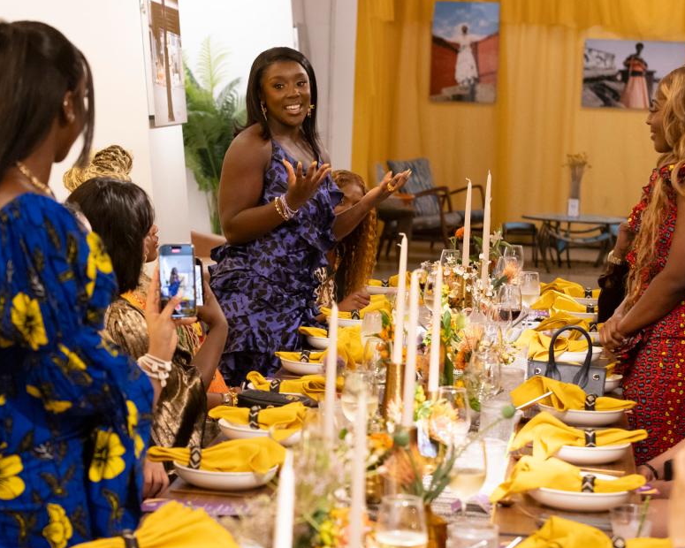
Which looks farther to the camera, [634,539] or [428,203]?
[428,203]

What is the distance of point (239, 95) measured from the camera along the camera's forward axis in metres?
8.47

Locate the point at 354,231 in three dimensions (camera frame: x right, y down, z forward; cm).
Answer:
(5, -18, 467)

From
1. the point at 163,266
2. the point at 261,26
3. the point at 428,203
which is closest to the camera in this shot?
the point at 163,266

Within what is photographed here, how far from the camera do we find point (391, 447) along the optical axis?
5.80 ft

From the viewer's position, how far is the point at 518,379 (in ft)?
9.17

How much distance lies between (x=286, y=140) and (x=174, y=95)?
214 centimetres

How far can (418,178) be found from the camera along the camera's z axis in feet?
41.0

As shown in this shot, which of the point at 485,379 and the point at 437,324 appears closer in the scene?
the point at 437,324

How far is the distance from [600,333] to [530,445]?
3.51 feet

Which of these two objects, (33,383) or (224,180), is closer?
(33,383)

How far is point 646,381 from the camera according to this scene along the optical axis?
3.31m

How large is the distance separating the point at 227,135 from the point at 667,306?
5.40 metres

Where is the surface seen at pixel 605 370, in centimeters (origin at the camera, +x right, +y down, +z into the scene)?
(73, 27, 308)

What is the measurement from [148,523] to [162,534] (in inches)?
1.7

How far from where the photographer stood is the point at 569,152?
43.8 feet

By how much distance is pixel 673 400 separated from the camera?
327 centimetres

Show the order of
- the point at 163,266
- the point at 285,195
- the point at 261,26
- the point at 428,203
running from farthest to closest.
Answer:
the point at 428,203, the point at 261,26, the point at 285,195, the point at 163,266

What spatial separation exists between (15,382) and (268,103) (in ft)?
8.06

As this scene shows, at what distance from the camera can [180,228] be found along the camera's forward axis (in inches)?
254

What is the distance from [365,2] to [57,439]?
30.1 feet

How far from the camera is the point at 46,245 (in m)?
1.79

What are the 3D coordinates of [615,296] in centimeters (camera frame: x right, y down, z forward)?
(101, 8, 409)
